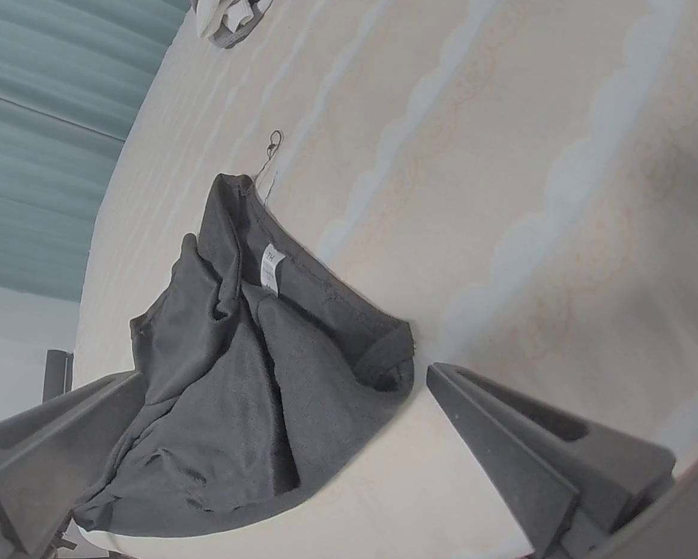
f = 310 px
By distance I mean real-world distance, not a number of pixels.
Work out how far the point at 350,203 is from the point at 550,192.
approximately 9.0 cm
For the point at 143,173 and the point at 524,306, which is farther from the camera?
the point at 143,173
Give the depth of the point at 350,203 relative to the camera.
approximately 15.4 cm
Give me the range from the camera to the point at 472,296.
approximately 11.0 cm
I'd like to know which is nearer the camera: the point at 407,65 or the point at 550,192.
the point at 550,192
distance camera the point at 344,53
approximately 17.1 cm
